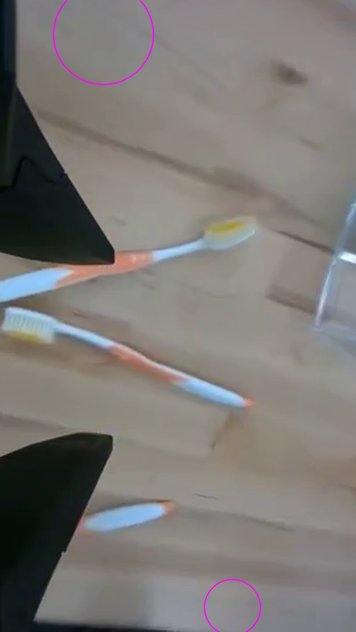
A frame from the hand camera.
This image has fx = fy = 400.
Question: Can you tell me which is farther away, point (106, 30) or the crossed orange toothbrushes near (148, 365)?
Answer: The crossed orange toothbrushes near (148, 365)

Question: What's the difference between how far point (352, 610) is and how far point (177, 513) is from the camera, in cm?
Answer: Approximately 8.6cm

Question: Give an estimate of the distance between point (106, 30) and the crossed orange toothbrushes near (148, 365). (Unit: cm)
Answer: Approximately 19.5cm

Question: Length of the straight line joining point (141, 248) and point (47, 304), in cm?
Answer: Approximately 6.8cm

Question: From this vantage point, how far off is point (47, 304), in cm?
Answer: Approximately 25.0cm

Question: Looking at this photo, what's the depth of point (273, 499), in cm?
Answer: Approximately 34.1cm

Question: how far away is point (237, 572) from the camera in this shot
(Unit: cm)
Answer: Approximately 36.3cm

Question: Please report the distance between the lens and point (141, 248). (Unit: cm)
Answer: Approximately 25.0cm

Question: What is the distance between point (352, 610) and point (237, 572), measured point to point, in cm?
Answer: Approximately 15.1cm

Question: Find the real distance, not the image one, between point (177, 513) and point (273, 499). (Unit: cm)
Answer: Approximately 8.2cm

